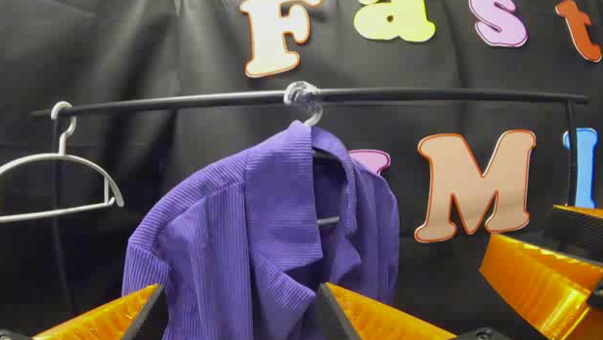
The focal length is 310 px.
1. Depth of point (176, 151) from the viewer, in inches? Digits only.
32.5
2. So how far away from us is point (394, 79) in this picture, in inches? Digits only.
27.9
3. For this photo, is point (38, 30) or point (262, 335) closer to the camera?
point (262, 335)
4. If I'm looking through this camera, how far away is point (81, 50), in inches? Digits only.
20.3
